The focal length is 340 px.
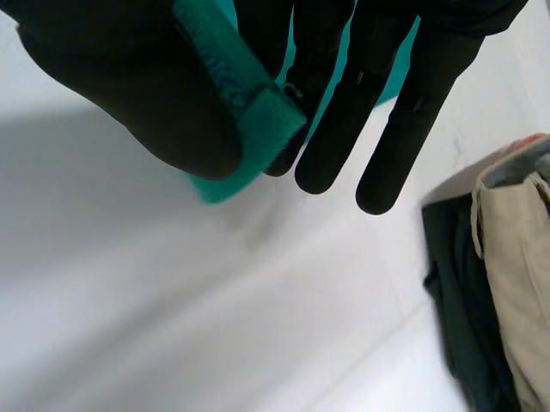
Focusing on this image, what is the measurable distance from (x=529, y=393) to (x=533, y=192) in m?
0.15

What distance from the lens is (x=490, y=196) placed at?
0.738 ft

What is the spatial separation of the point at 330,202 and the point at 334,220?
14mm

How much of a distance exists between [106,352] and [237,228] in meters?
0.10

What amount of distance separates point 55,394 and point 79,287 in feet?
0.16

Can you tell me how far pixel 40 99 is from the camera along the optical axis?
0.17m

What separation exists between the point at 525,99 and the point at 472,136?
0.17 meters

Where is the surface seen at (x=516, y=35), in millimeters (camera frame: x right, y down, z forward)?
(334, -230, 459)

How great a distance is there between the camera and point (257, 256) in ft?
0.72

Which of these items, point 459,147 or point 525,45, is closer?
point 459,147

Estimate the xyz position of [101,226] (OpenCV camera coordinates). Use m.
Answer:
(-0.089, 0.012, 0.177)

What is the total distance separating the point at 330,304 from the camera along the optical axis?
24.6cm

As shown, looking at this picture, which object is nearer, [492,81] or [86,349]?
[86,349]

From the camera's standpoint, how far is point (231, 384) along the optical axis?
203 mm

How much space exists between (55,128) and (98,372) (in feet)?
0.41

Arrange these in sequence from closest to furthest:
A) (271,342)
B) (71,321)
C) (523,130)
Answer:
(71,321), (271,342), (523,130)

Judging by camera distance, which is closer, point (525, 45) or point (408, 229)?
point (408, 229)

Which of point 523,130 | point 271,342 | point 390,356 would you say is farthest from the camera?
point 523,130

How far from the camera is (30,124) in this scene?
0.17 m

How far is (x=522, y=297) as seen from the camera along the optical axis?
0.748ft

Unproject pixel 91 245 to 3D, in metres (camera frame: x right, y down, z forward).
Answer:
(-0.093, 0.022, 0.173)

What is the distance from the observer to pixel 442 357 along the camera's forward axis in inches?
11.98

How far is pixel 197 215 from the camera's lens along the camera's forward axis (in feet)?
0.67
